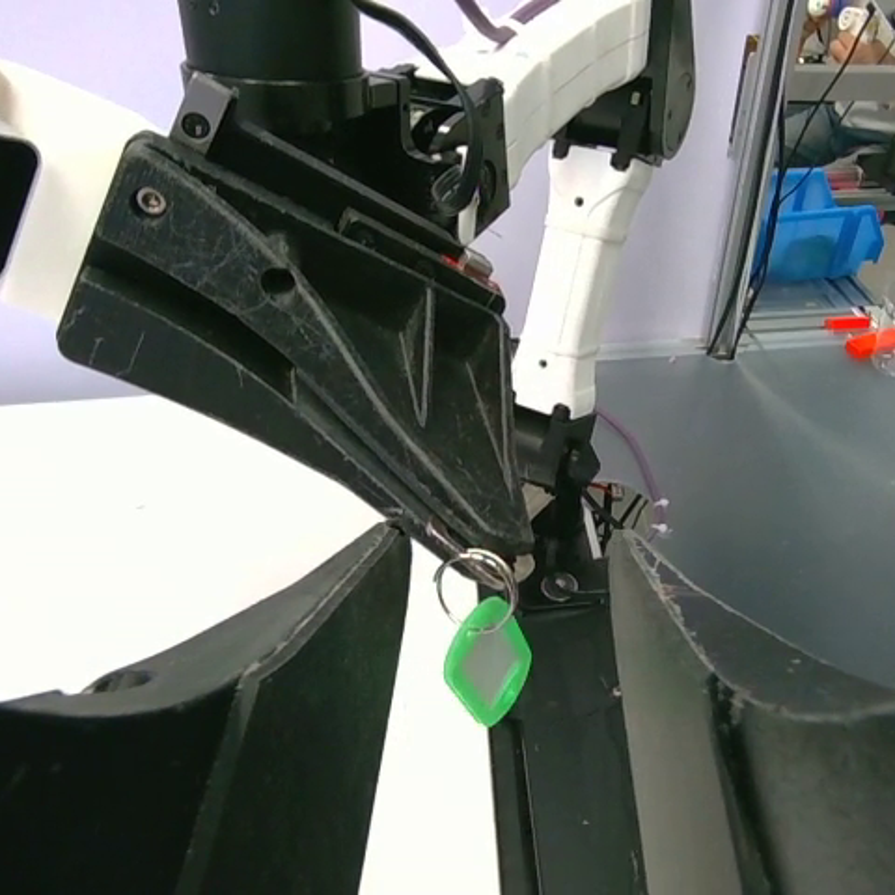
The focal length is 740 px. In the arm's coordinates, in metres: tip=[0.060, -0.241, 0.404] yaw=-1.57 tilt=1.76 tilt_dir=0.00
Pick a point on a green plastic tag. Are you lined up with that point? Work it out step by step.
Green plastic tag: pixel (485, 670)
Going straight down, the gripper lands at: (505, 557)
Error right in the image ≈ -0.004 m
Error up in the image ≈ -0.014 m
Image right, in the arm's axes = (cos(yaw), sin(yaw)) = (cos(-1.57), sin(-1.57)) = (0.001, -1.000)
Image up, in the arm's axes = (-sin(yaw), cos(yaw)) = (1.000, 0.001)
Move = error right * image right + error up * image up = -0.004 * (0.001, -1.000) + (-0.014) * (1.000, 0.001) = (-0.014, 0.004) m
New position = tip + move = (0.060, -0.241) + (-0.014, 0.004) = (0.046, -0.237) m
Distance to move = sqrt((-0.014)^2 + 0.004^2) = 0.015 m
Lined up (within 0.02 m)? 0.015 < 0.02, so yes
